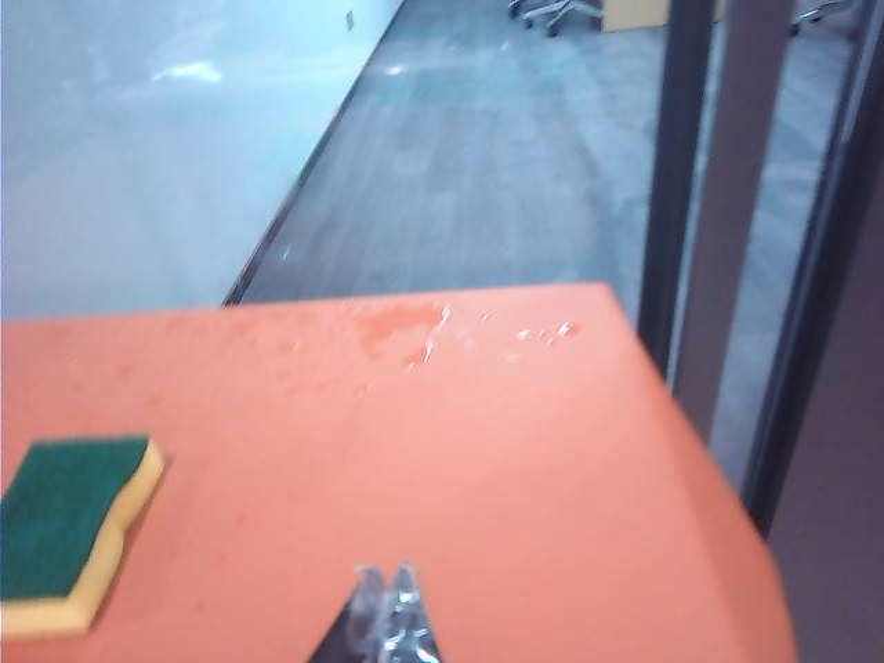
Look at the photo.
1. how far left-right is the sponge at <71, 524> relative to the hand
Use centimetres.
The lateral move that lines the hand up with the sponge at <71, 524> is 18.4 cm left.
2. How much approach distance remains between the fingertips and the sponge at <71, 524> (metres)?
The axial distance from the jaws to the sponge at <71, 524> is 0.152 m.
